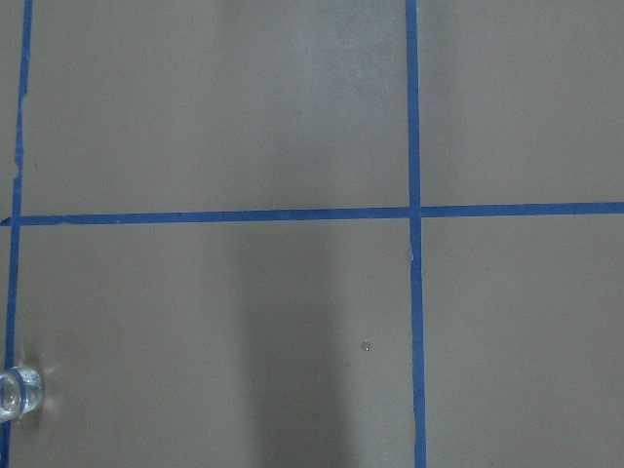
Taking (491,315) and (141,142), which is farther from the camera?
(141,142)

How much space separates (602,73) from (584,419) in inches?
11.99

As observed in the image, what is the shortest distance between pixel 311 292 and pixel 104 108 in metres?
0.282

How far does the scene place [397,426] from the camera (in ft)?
1.315

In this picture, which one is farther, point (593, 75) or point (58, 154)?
point (58, 154)

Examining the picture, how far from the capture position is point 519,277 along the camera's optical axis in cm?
39.9

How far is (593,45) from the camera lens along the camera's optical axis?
0.405 m

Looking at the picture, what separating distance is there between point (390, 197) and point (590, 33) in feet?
0.764

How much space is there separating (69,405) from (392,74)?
44.6 centimetres

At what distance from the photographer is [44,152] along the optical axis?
0.464 m

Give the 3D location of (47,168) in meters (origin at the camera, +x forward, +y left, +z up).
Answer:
(0.462, 0.273, 0.066)

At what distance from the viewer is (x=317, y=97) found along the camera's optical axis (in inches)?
17.03

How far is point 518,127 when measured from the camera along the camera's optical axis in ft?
1.339

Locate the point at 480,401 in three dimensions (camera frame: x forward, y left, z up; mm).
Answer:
(395, -146, -148)

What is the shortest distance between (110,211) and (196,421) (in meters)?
0.221

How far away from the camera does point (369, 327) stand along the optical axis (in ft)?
1.348

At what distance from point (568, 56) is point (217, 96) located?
0.329 m

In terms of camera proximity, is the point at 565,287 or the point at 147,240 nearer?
the point at 565,287

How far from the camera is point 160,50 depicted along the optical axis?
1.496 ft

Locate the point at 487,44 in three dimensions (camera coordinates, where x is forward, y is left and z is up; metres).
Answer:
(0.417, -0.162, 0.174)

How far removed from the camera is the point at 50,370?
445 mm
